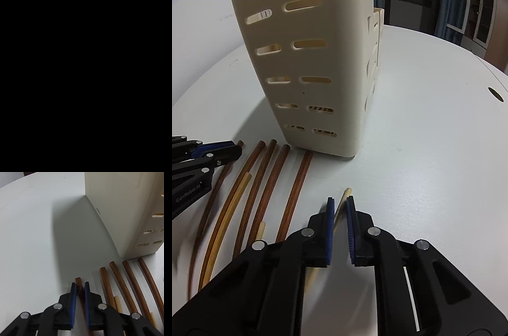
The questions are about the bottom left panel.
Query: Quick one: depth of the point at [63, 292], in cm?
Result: It's about 11.7 cm away.
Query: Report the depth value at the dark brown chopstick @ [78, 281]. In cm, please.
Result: Around 12.1 cm.
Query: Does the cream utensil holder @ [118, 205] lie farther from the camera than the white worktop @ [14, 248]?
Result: nope
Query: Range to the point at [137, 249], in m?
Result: The camera is 0.116 m from the point at [137, 249].
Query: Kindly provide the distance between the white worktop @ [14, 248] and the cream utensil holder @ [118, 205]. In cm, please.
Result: Around 16.9 cm, point to point.
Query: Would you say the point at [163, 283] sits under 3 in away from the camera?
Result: nope
